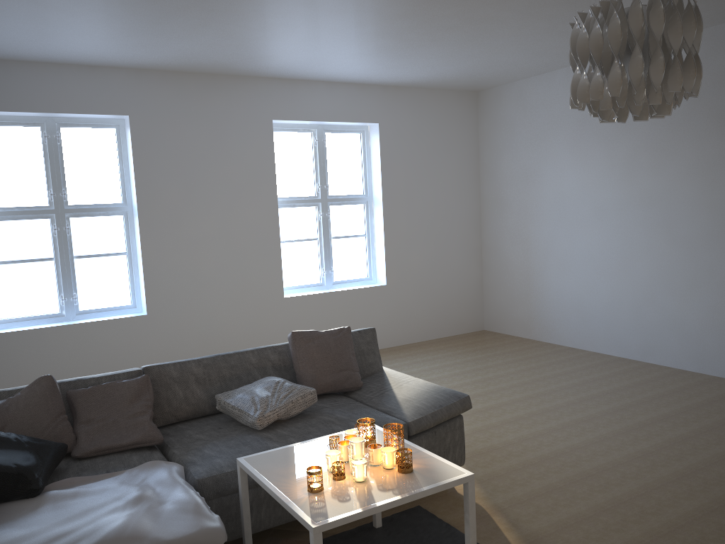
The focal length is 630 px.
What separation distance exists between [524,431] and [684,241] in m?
2.39

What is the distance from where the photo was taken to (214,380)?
3477mm

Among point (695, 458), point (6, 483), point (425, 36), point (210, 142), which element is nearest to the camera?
point (6, 483)

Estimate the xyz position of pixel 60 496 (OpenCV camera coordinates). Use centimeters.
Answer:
(-117, 83, 244)

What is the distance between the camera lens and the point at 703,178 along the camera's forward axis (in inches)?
200

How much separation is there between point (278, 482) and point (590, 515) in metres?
1.59

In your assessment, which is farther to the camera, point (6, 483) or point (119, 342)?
point (119, 342)

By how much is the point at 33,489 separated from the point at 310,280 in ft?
14.1

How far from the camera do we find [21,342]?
16.5 feet

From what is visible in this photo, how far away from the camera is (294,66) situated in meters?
5.51

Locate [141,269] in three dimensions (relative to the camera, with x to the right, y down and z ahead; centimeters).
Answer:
(-193, -11, 549)

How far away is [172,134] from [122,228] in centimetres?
95

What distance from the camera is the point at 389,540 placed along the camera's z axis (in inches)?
113

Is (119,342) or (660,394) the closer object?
(660,394)

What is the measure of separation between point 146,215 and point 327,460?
3.71m

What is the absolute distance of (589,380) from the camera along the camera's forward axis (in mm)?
5226

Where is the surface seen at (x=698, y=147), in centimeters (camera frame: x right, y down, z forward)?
(273, -109, 510)

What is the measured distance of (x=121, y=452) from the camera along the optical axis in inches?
117

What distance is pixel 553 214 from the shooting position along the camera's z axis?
6.47 m

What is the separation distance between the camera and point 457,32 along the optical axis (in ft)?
15.5

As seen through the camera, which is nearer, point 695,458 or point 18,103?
point 695,458

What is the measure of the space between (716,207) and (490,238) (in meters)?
2.66

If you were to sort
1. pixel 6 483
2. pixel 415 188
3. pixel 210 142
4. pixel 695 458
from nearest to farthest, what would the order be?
pixel 6 483, pixel 695 458, pixel 210 142, pixel 415 188
